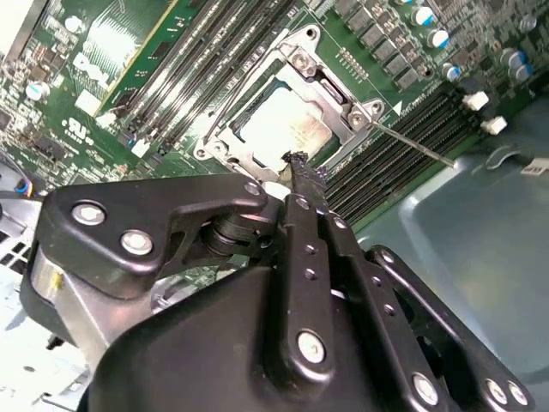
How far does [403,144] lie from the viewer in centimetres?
20.8

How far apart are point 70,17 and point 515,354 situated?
0.839 feet

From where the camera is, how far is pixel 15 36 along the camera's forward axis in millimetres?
173

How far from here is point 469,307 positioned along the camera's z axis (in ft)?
0.508

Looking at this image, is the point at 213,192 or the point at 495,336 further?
the point at 495,336

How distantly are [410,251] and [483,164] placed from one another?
69mm

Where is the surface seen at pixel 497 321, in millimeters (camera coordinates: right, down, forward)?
(95, 50, 143)

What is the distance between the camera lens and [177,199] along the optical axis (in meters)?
0.089

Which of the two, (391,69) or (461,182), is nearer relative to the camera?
(391,69)

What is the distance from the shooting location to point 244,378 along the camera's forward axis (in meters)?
0.059

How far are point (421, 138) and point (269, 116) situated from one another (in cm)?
9.3

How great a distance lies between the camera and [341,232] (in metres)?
0.120

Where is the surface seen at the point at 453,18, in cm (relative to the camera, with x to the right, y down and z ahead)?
(9.3, -9.6, 17.3)

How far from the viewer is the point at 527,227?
0.518 ft

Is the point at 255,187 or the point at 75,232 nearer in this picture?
the point at 75,232

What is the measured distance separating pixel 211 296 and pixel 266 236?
44mm

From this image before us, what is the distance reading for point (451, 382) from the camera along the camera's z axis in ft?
0.278

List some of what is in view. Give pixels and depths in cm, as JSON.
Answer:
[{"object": "thin metal locking lever", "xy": [416, 144], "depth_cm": 20.8}, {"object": "cpu cover", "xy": [323, 84], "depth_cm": 18.6}]
